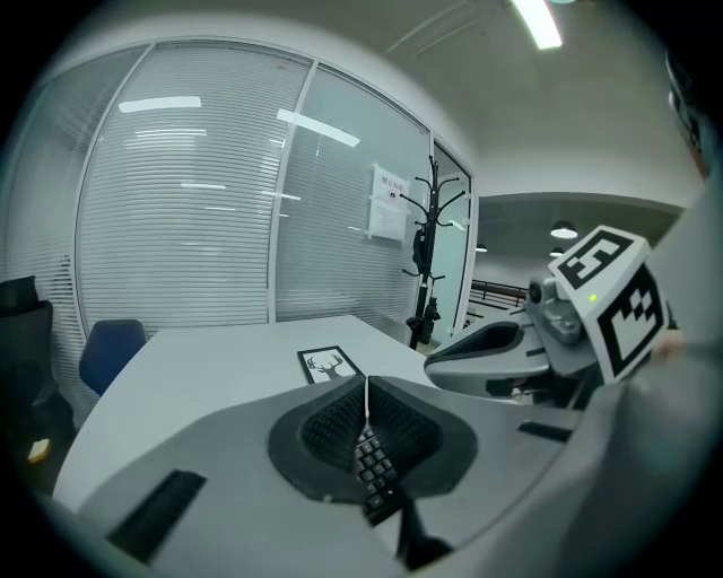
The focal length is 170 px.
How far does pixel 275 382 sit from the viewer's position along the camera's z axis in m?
0.385

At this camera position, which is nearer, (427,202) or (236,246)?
(236,246)

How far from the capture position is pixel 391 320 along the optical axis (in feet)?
4.095

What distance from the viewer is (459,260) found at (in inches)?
68.66

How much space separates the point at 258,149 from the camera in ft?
1.915

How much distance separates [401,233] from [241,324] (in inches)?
43.52

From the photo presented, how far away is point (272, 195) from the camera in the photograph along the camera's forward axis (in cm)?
67.9

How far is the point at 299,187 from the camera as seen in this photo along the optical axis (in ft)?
2.445

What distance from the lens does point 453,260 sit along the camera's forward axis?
1.686 metres

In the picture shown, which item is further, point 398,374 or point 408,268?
point 408,268

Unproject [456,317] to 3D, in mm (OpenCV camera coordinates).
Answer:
(1095, 339, 1813)

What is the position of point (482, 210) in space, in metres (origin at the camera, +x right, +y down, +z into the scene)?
(3.189, -2.085, 3.719)

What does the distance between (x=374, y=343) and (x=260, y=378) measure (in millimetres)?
433

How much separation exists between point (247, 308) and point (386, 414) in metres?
0.839

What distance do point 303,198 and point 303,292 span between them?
488 mm

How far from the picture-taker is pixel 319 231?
0.846 m

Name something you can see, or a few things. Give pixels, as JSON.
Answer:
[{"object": "blue chair", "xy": [114, 343]}]

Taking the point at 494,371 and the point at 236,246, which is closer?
the point at 494,371
